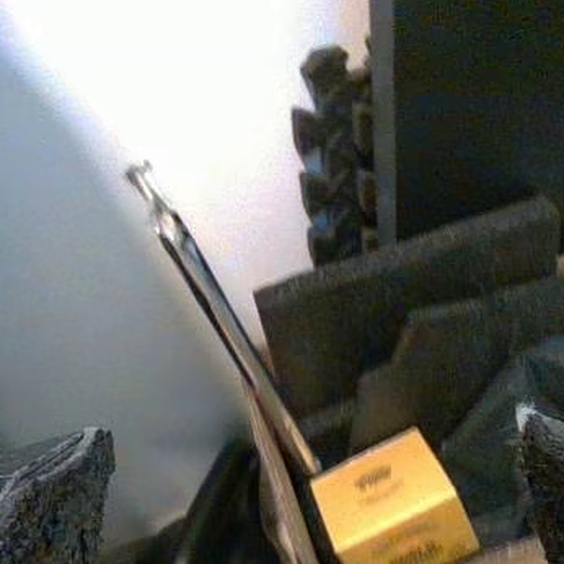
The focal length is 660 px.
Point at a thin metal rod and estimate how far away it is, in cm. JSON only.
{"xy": [170, 227], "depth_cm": 43.3}
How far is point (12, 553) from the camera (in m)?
0.070
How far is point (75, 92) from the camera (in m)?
0.493
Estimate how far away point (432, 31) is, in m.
0.413
